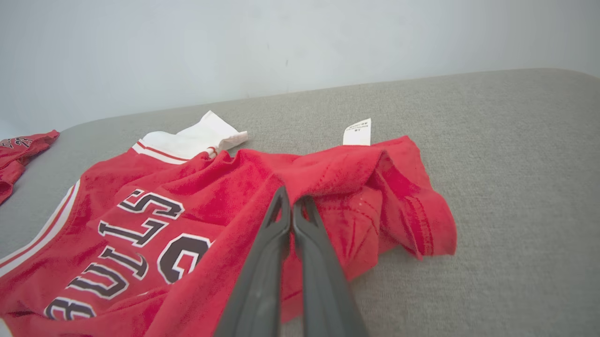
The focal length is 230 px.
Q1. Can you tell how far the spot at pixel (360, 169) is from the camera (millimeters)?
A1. 130 mm

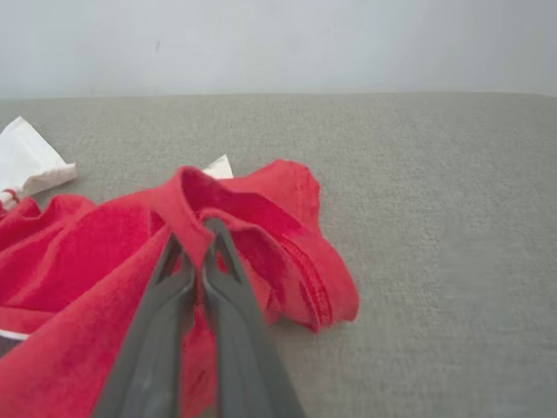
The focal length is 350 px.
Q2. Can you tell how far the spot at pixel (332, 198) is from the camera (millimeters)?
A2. 246 mm

